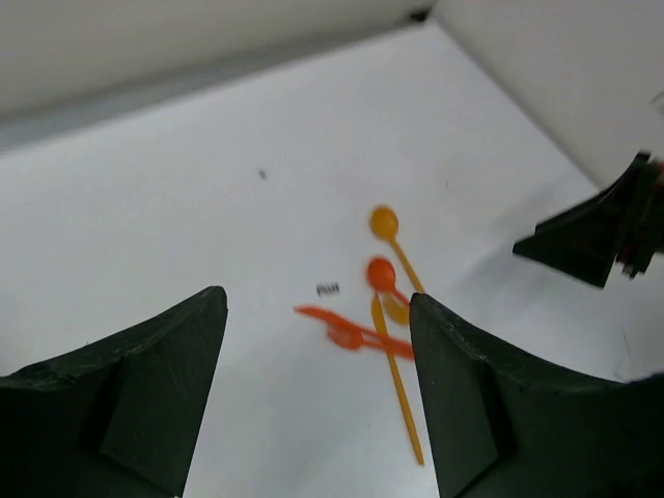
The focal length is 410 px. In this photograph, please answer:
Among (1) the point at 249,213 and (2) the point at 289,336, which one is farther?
(1) the point at 249,213

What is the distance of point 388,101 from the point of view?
652 mm

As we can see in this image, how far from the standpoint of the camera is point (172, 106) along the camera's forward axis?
51.7 centimetres

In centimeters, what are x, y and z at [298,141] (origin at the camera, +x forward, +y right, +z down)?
(55.5, -4.6, -15.1)

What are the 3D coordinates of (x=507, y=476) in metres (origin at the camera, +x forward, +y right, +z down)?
(0.070, 0.031, 0.039)

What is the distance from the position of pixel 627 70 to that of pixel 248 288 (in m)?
0.660

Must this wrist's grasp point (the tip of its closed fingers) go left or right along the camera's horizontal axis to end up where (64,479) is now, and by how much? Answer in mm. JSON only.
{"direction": "left", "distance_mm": 38}

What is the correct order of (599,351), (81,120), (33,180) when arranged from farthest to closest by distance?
(599,351), (81,120), (33,180)

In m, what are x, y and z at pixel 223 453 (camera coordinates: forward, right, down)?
(0.367, -0.098, 0.182)

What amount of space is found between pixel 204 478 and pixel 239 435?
4.4cm

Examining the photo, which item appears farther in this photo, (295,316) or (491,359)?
(295,316)

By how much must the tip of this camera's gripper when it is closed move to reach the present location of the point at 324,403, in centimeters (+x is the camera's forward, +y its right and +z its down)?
(26.6, -0.2, 13.7)

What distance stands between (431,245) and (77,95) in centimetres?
47.9

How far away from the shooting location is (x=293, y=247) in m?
0.482

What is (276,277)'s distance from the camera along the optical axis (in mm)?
459

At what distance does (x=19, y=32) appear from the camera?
389 mm

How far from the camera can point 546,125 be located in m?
0.754

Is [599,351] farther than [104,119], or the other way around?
[599,351]

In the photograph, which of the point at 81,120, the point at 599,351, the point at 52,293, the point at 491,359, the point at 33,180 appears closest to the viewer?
the point at 491,359

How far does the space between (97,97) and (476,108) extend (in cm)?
59.3

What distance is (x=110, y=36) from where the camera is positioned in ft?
1.469

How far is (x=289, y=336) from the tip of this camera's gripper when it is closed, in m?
0.296

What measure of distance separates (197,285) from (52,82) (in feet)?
0.935

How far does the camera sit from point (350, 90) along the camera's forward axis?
0.634 metres

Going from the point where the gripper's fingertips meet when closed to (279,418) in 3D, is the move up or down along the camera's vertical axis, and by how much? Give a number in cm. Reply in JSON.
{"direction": "down", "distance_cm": 14.5}

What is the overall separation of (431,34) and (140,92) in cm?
55.2

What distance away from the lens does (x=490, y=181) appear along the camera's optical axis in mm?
645
